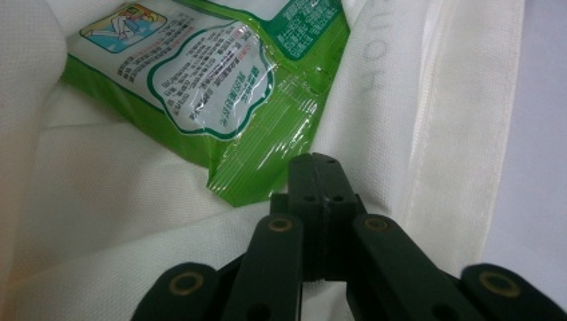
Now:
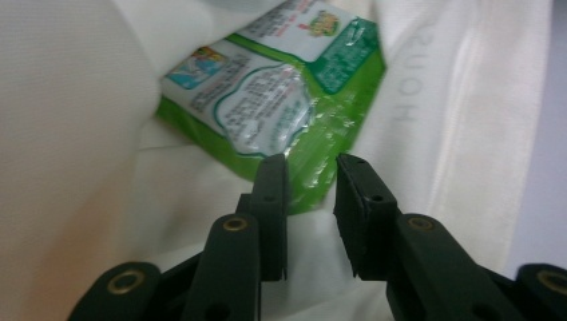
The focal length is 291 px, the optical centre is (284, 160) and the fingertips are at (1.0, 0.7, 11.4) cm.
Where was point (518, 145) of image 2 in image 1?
[496, 103]
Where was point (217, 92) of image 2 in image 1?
[152, 57]
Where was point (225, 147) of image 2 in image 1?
[164, 123]
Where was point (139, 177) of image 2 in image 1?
[50, 161]
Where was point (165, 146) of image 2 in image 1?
[87, 124]
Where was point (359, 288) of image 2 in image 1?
[333, 287]
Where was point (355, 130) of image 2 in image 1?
[321, 103]
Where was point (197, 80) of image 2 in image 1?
[126, 43]
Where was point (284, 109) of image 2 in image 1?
[237, 75]
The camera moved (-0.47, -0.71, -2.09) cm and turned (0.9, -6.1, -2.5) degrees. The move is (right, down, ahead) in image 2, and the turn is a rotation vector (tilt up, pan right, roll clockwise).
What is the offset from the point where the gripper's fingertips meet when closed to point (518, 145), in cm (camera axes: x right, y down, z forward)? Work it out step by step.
In image 1: (496, 103)
Lens distortion: small
Without the rotation = (496, 103) rotated by (-0.9, 6.1, 2.5) degrees = (549, 114)
Shift in x = 549 − 518 = 31 px
Pixels from centre = 549 − 284 = 265 px
Depth = (focal length × move right − pixels from centre × move ahead) / shift = (291 × (-0.47) − 265 × (-2.09)) / 31 = (-136.77 − (-553.85)) / 31 = 417.08 / 31 = 13.5 cm
Right of the camera = (x − centre x) × depth / focal length = (518 − 284) × 13.5 / 291 = 10.9 cm
Down from the camera = (y − centre y) × depth / focal length = (145 − 160) × 13.5 / 291 = -0.7 cm
Offset = (right, down, depth) − fingertips = (10.9, -0.7, 13.5) − (1.0, 0.7, 11.4) = (9.9, -1.4, 2.1) cm
Between the fingers? no
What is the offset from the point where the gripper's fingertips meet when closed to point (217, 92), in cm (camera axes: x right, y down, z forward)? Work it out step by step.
In image 1: (152, 57)
Lens distortion: small
Without the rotation = (152, 57) rotated by (-0.9, 6.1, 2.5) degrees = (193, 61)
Shift in y = 61 − 92 = -31 px
Pixels from centre = 61 − 160 = -99 px
Depth = (focal length × move down − pixels from centre × move ahead) / shift = (291 × (-0.71) − (-99) × (-2.09)) / (-31) = (-206.61 − 206.91) / (-31) = -413.52 / (-31) = 13.3 cm
Right of the camera = (x − centre x) × depth / focal length = (217 − 284) × 13.3 / 291 = -3.1 cm
Down from the camera = (y − centre y) × depth / focal length = (92 − 160) × 13.3 / 291 = -3.1 cm
Offset = (right, down, depth) − fingertips = (-3.1, -3.1, 13.3) − (1.0, 0.7, 11.4) = (-4.1, -3.8, 1.9) cm
Between the fingers? no
